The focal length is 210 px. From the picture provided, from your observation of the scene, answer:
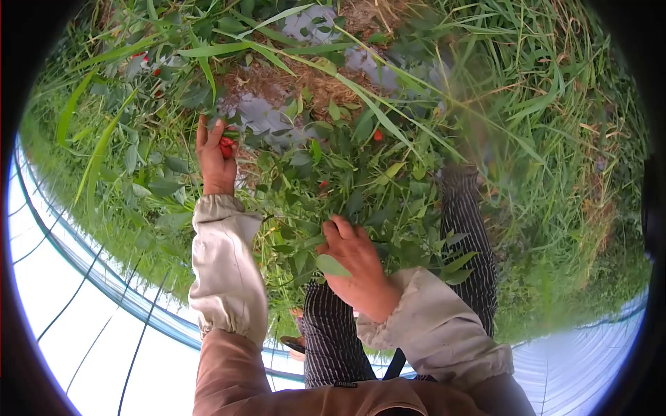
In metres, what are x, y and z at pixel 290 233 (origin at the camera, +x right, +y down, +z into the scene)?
(-0.084, 0.047, 0.399)

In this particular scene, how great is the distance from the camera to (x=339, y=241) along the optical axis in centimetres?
30.7

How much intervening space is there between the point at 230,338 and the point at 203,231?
166 mm

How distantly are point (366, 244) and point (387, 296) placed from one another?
8.2cm

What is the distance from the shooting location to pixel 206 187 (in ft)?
1.086

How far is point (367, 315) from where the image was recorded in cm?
25.7

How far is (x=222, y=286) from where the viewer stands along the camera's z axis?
0.925 feet

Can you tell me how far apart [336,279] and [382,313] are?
0.256 feet

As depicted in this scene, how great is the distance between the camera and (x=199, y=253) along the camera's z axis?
29.7 centimetres

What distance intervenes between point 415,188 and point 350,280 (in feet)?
0.581

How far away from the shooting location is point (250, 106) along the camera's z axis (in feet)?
1.755

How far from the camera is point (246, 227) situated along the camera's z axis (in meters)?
0.347

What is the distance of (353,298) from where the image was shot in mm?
265

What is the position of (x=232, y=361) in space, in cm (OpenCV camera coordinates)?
(-11.6, 17.3, 17.6)

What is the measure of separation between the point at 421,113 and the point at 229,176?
430 millimetres

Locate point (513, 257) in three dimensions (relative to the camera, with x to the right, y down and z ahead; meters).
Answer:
(0.704, 0.191, 0.599)

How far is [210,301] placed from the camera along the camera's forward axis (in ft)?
0.826
